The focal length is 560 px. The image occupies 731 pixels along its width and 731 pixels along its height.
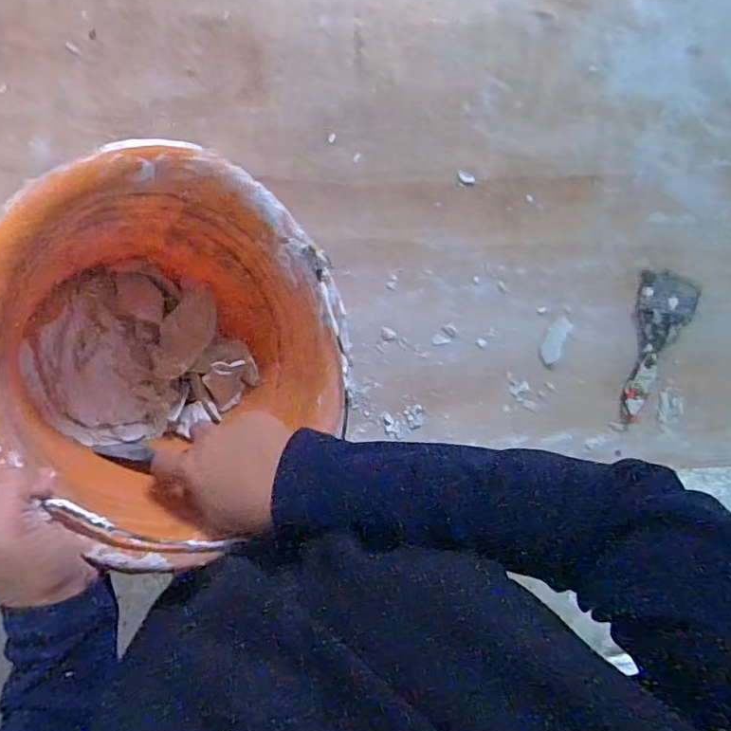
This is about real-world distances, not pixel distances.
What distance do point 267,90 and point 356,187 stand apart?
12.9cm

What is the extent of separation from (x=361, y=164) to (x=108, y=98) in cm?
24.7

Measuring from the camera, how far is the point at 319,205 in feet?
1.805

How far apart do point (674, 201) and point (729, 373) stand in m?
0.240

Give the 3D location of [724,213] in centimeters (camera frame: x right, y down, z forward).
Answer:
(42.8, -18.1, 67.1)

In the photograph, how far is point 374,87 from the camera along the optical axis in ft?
1.862

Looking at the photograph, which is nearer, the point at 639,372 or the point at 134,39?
the point at 134,39

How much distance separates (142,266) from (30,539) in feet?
0.836

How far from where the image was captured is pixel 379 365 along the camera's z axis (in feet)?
1.848

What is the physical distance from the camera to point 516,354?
0.588m

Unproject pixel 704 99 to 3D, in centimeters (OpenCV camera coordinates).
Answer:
(37.7, -29.6, 62.5)

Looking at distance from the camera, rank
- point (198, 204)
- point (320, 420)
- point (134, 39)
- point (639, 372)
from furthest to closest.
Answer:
point (639, 372) → point (134, 39) → point (320, 420) → point (198, 204)

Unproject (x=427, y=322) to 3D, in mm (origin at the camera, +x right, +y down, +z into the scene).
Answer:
(63, -44, 572)

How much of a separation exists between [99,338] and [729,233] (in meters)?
0.697

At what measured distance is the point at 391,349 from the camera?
565mm

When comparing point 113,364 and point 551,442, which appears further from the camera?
point 551,442

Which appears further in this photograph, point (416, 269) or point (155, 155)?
point (416, 269)

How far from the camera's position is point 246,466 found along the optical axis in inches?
14.09

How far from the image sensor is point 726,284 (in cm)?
67.7

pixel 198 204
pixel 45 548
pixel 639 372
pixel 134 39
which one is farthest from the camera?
pixel 639 372

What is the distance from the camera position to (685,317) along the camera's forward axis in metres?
0.596

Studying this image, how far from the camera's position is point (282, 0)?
54.9 cm

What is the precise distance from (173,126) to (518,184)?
35.4 cm
